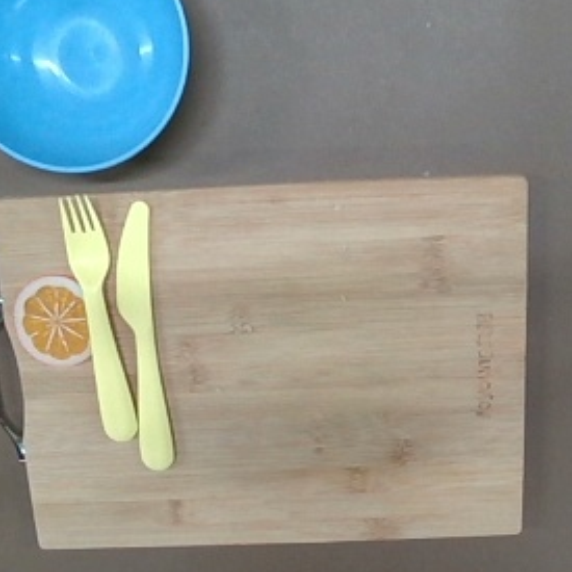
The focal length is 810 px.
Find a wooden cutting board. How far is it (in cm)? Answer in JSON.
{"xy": [342, 321], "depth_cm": 50.8}
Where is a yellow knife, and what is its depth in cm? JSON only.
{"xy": [134, 252], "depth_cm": 49.7}
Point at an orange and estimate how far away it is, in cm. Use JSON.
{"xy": [50, 304], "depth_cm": 50.4}
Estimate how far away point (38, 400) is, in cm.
52.4
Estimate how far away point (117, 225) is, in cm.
49.5
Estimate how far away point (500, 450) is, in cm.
52.6
